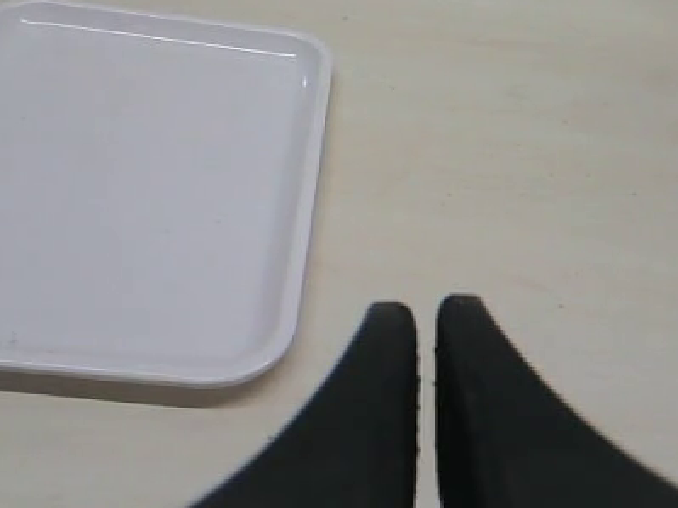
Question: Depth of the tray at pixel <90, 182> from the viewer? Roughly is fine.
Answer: 40cm.

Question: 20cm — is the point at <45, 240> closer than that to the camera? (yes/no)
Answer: No.

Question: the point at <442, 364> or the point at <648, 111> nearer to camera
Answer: The point at <442, 364>.

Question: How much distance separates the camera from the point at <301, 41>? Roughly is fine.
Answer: 50cm.

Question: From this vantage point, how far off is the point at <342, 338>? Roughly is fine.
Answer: 35cm.

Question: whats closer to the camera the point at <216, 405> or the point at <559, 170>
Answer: The point at <216, 405>.

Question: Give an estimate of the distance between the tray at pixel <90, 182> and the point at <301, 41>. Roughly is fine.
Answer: 17cm.

